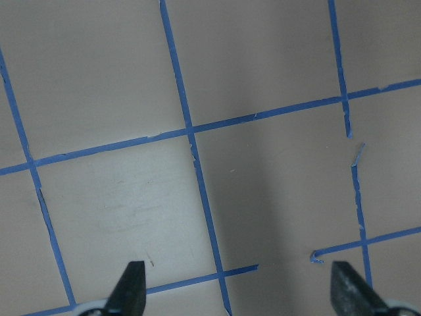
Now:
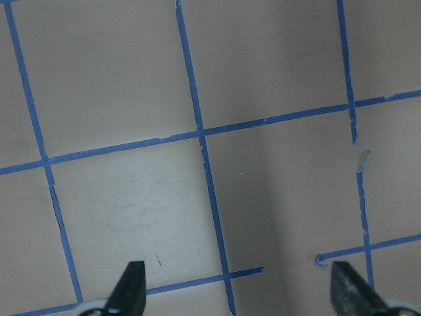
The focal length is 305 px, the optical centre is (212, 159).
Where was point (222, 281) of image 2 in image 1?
[217, 280]
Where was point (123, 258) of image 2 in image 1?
[114, 259]
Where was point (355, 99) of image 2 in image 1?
[348, 91]
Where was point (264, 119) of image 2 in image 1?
[254, 114]
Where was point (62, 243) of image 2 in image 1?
[52, 246]
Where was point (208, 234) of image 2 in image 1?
[200, 233]
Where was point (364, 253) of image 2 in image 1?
[360, 247]
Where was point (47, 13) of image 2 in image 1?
[26, 10]
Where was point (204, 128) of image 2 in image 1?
[193, 125]
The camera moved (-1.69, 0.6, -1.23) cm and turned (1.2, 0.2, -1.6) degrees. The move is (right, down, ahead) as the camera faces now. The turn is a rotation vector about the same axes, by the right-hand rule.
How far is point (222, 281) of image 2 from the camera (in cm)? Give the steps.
In image 1: (217, 280)
Lens distortion: small
Without the rotation = (217, 280) rotated by (-1.2, -0.2, 1.6) degrees = (212, 288)
Parallax in x = 212 - 222 = -10 px
Pixels from centre = 212 - 212 = 0 px
Depth = (focal length · move right - pixels from centre · move ahead) / parallax = (305 · (-1.69) - 0 · (-1.23)) / (-10) = (-515.45 - 0) / (-10) = -515.45 / (-10) = 51.5 cm
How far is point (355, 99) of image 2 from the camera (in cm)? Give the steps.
In image 1: (348, 91)
Lens distortion: small
Without the rotation = (348, 91) rotated by (-1.2, -0.2, 1.6) degrees = (348, 102)
Parallax in x = 348 - 355 = -7 px, too small to triangulate
Depth by eye ≈ 48.2 cm
